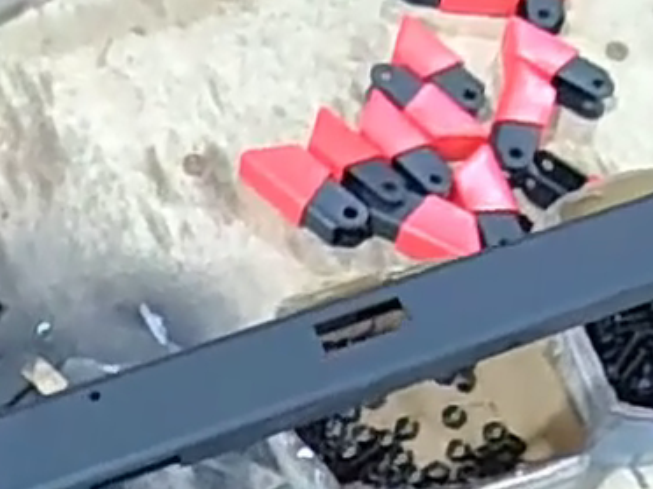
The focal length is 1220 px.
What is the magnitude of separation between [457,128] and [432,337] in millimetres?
467

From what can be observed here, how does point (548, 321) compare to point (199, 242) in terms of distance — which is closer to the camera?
point (548, 321)

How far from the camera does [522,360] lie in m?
0.706

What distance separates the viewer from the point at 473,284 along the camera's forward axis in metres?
0.370

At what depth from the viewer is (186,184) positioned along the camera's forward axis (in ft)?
2.570

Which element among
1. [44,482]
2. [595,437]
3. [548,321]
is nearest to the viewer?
[44,482]

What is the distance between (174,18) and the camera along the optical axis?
864 millimetres

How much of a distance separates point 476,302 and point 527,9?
0.556 meters

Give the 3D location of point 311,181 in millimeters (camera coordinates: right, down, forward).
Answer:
(-9, -39, 767)

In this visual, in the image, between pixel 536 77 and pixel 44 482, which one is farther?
pixel 536 77

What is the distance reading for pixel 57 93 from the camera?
814 mm

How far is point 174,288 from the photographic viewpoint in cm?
73.6

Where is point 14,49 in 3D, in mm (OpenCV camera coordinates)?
(-211, -132, 825)

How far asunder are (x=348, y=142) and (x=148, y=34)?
173 millimetres

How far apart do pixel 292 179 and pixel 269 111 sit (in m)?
0.078

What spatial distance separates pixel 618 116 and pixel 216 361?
593 mm

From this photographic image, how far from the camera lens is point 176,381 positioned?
34.0 cm

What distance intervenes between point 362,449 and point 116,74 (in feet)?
1.049

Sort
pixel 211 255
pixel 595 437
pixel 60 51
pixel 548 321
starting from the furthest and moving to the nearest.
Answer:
1. pixel 60 51
2. pixel 211 255
3. pixel 595 437
4. pixel 548 321

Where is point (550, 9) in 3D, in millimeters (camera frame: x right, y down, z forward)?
(158, -166, 882)

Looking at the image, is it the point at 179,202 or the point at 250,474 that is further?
the point at 179,202

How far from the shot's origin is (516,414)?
27.53 inches

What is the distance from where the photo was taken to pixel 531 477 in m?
0.611
